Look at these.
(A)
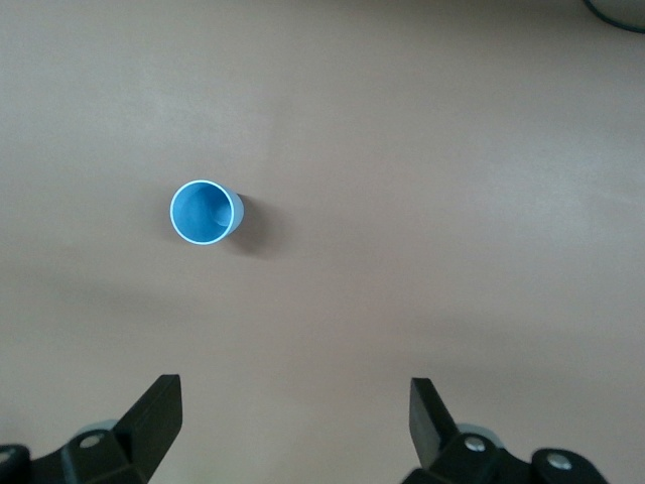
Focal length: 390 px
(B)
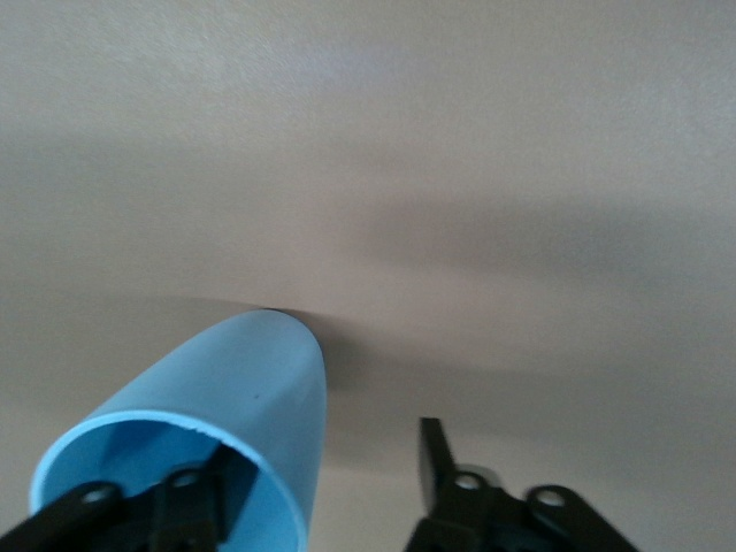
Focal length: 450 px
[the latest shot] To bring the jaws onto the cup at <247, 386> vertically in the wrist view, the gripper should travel 3cm up.
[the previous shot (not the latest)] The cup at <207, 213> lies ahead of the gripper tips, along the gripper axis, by 42cm.
